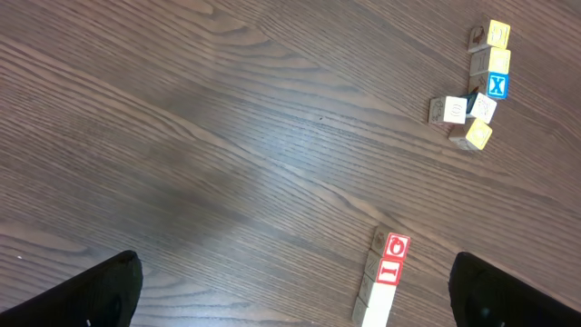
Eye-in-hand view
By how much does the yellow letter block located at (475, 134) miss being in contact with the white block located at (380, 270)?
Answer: 0.17 m
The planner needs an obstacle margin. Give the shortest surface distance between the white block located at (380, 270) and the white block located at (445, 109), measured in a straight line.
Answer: 0.17 m
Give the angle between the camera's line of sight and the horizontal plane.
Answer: 77°
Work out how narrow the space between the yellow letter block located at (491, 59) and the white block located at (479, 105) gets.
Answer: 0.03 m
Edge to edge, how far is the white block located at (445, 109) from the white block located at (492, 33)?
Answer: 0.07 m
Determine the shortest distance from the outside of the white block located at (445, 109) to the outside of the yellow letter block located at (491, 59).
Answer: 0.05 m
